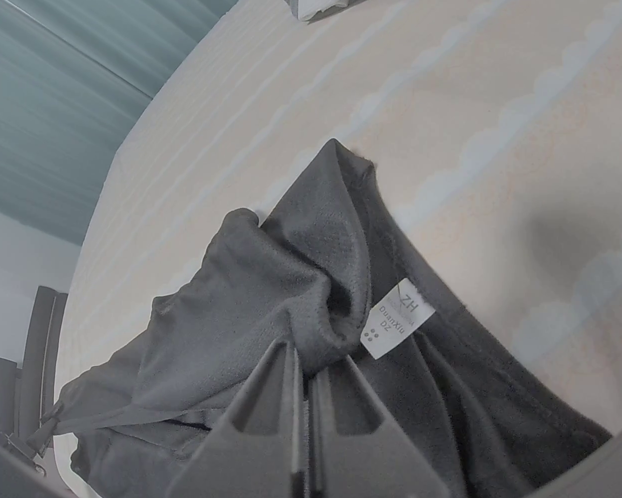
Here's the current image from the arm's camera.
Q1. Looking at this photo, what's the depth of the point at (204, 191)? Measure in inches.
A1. 10.0

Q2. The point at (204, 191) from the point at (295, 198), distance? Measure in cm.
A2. 15.1

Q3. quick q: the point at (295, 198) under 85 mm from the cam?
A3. no

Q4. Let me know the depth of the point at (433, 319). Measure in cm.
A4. 10.0

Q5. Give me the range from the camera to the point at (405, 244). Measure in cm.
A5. 11.7

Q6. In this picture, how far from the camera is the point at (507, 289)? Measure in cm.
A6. 8.9

